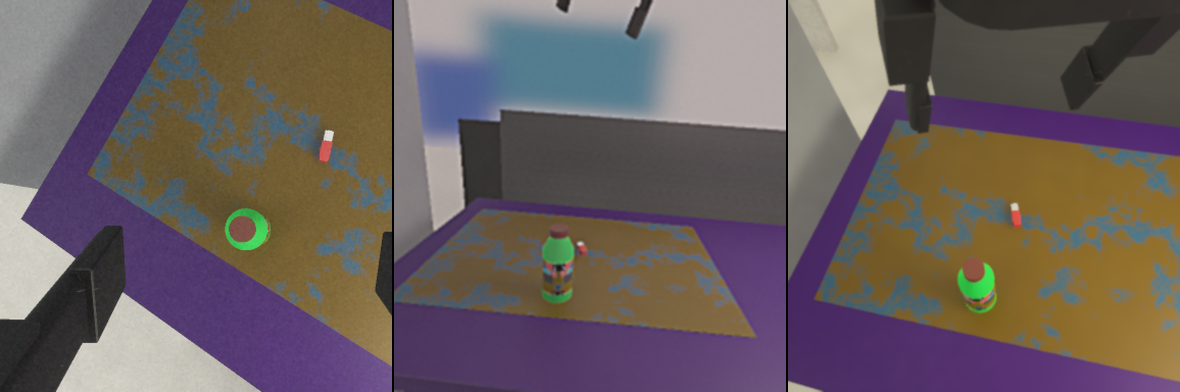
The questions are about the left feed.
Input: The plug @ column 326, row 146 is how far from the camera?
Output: 539 mm.
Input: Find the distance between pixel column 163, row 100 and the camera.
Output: 615 mm.
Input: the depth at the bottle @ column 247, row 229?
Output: 444 mm.
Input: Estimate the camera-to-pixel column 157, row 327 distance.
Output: 1416 mm.
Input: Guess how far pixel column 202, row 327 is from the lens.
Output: 573 mm.
